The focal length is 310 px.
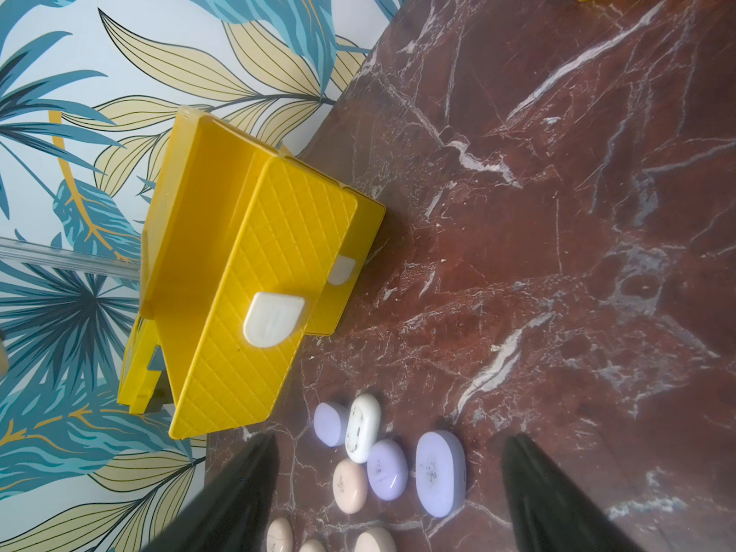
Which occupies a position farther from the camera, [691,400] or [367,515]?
[367,515]

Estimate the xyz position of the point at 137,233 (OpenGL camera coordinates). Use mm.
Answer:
(-573, 99, -813)

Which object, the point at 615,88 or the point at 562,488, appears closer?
the point at 562,488

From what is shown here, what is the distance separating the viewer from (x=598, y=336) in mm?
211

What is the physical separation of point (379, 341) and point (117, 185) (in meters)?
0.69

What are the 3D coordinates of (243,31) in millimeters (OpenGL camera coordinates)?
(-202, 372, -516)

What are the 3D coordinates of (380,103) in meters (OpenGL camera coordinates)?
(0.020, 0.249, -0.476)

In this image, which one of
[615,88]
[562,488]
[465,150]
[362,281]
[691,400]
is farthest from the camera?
[362,281]

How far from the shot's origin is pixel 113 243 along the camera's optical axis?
82.5 centimetres

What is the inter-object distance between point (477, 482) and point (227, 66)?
0.67 meters

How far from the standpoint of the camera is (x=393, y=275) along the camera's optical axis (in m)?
0.38

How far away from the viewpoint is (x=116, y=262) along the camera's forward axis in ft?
2.85

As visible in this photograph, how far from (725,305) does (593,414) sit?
0.10m

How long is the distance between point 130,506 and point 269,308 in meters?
0.77

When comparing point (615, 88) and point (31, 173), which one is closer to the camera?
point (615, 88)

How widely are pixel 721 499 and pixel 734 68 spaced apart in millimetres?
240

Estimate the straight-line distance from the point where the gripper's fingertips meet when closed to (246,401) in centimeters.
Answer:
17.1

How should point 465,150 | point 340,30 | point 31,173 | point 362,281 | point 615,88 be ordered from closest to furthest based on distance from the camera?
point 615,88 < point 465,150 < point 362,281 < point 340,30 < point 31,173

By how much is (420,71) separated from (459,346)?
0.35 m

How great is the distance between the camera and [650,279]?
0.20 metres

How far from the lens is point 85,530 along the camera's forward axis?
63.4 centimetres

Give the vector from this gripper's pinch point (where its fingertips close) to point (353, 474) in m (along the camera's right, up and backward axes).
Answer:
(-0.021, -0.155, -0.252)

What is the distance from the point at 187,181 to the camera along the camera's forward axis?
0.975 feet

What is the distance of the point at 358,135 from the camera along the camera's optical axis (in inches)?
20.01

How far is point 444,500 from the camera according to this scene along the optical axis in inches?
9.92

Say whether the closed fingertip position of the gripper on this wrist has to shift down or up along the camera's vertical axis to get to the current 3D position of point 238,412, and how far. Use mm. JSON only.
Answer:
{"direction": "down", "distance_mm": 43}

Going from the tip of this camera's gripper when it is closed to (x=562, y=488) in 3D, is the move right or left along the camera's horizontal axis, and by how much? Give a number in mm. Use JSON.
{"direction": "right", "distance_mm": 37}
